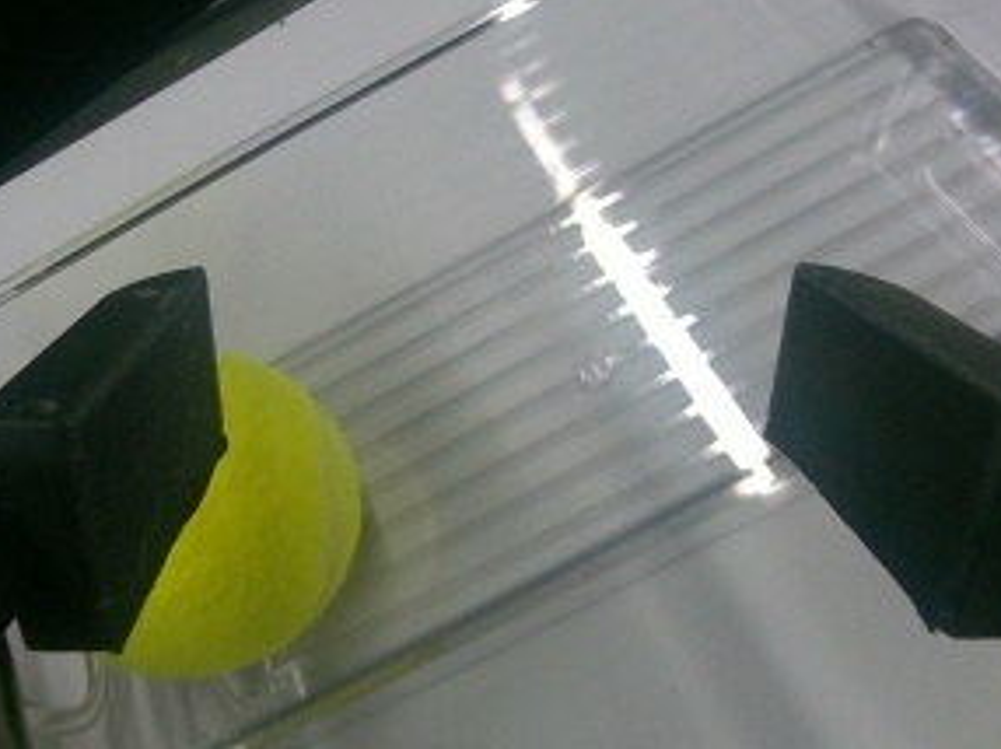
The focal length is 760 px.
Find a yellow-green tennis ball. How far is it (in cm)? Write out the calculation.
Position in the image: (250, 579)
Edge pixels: (211, 674), (308, 397)
Size in the image = sqrt((308 - 211)^2 + (674 - 397)^2) = 293 px
Actual size ≈ 5.7 cm
Distance from the camera = focal length * actual size / size in the image = 760 * 5.7 / 293 = 14.8 cm
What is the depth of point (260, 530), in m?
0.141
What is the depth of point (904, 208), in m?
0.186
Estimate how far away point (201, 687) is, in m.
0.185
